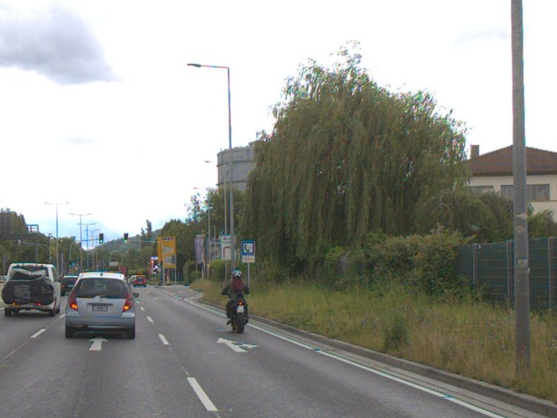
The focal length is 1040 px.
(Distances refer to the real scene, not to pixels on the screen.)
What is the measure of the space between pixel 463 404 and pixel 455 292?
16.2 m

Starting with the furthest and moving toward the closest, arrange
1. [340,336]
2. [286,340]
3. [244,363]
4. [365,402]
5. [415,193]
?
[415,193], [286,340], [340,336], [244,363], [365,402]

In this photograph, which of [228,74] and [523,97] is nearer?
[523,97]

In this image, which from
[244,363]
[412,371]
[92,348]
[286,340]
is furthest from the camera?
[286,340]

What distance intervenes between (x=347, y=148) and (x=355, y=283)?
1652 centimetres

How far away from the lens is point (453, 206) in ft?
159

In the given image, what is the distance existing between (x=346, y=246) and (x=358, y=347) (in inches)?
1189

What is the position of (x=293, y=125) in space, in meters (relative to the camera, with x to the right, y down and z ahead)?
(0.75, -4.11, 54.78)

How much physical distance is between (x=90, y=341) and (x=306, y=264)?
2948cm

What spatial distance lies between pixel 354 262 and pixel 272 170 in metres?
14.9

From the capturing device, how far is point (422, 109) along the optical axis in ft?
187

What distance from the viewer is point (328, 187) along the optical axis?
5182 centimetres

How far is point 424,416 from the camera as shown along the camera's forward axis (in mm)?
12086

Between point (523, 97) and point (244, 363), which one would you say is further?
point (244, 363)

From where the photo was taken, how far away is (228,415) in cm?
1177

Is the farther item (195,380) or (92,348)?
(92,348)

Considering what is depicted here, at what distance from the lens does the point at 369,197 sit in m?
51.9

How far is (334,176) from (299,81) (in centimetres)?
571

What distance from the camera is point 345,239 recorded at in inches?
2080

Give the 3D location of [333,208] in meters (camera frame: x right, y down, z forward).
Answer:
(2.69, -0.03, 52.02)

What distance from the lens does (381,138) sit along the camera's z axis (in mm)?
54515

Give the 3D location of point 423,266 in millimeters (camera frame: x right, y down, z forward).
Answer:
(4303, 1661, 31754)

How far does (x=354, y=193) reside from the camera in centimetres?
5207
